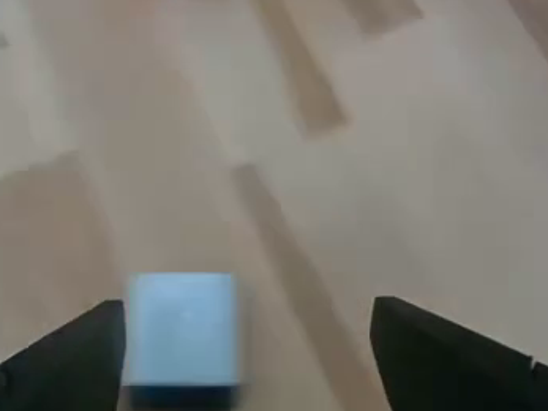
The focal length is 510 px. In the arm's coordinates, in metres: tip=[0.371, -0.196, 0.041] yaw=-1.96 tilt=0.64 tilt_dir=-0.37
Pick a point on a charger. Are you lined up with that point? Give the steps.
Charger: at (182, 343)
Where the gripper would land if lowered vertically: (244, 342)
Offset right in the picture ~ -0.018 m
Offset up in the picture ~ -0.003 m
Picture right, in the arm's axes = (cos(yaw), sin(yaw)) = (cos(-1.96), sin(-1.96)) = (-0.379, -0.925)
Picture up, in the arm's axes = (-sin(yaw), cos(yaw)) = (0.925, -0.379)
Move = offset right * picture right + offset up * picture up = -0.018 * (-0.379, -0.925) + (-0.003) * (0.925, -0.379) = (0.004, 0.018) m
Target = tip + move = (0.371, -0.196) + (0.004, 0.018) = (0.375, -0.178) m
Length of the move = sqrt(0.004**2 + 0.018**2) = 0.018 m
Lined up (within 0.02 m)? 0.018 < 0.02, so yes
